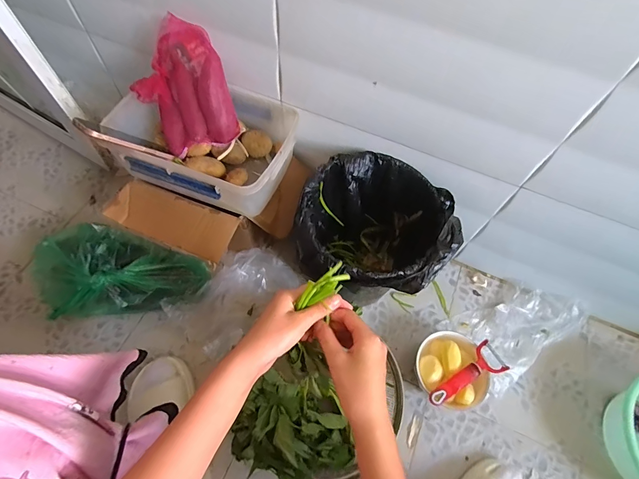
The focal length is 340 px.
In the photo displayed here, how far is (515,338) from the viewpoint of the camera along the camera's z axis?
2.440 ft

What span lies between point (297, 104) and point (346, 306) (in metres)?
0.41

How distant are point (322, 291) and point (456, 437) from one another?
50.4cm

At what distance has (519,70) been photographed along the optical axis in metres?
0.62

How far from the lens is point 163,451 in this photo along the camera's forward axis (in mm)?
306

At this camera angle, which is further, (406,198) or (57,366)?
(406,198)

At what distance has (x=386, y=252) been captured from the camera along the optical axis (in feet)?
2.48

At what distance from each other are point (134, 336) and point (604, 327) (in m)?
1.07

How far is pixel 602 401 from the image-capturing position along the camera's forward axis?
0.71 metres

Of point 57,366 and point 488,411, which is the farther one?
point 488,411

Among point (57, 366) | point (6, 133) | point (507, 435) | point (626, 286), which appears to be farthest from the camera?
point (6, 133)

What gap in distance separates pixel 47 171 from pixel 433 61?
3.190 feet

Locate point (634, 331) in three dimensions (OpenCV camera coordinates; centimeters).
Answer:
(72.9, 21.3, 77.5)

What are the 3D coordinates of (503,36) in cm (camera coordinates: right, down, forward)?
(33.8, -37.5, 60.9)

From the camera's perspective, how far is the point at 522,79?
0.62 m

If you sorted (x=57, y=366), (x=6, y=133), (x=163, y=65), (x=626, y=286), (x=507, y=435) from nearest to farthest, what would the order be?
1. (x=57, y=366)
2. (x=163, y=65)
3. (x=507, y=435)
4. (x=626, y=286)
5. (x=6, y=133)

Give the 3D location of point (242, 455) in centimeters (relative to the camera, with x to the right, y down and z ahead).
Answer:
(-11.7, 33.0, 52.4)

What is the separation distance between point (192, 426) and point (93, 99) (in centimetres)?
89.6

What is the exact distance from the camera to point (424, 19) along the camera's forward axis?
614 mm

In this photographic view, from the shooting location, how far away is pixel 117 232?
0.70m

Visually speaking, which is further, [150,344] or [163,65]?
[150,344]

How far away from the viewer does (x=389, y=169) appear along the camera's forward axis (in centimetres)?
63.5

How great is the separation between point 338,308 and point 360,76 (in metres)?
0.47
